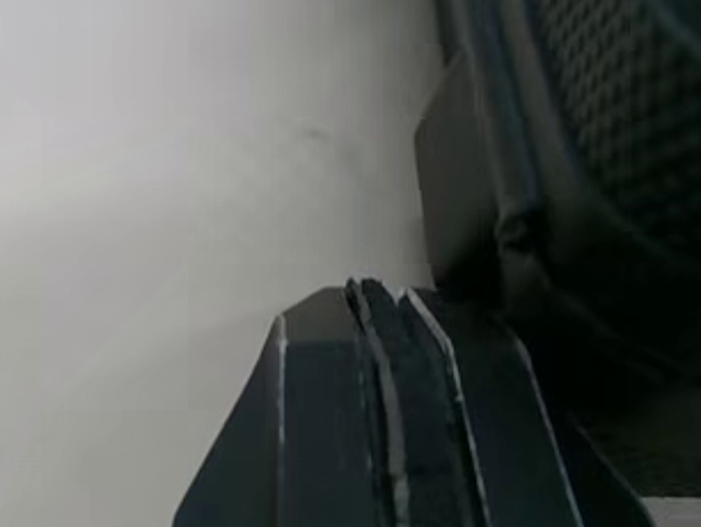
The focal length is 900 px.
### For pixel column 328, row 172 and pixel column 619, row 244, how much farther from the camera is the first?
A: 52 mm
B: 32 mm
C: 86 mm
A

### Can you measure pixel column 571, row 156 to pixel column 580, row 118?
3 mm

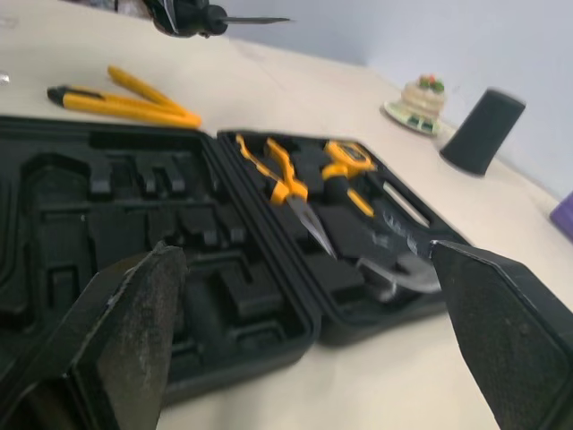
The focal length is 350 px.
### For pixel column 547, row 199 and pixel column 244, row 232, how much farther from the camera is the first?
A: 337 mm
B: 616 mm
A

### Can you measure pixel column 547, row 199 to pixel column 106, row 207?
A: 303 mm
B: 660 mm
B

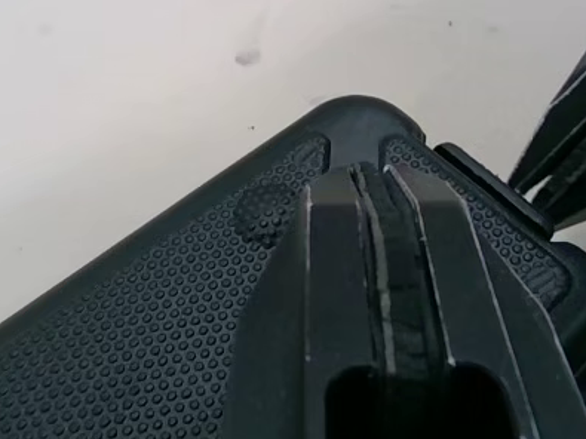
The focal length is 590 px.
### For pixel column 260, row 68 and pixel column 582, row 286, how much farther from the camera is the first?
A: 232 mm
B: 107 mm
B

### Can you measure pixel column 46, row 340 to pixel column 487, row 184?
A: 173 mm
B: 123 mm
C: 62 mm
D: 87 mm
D

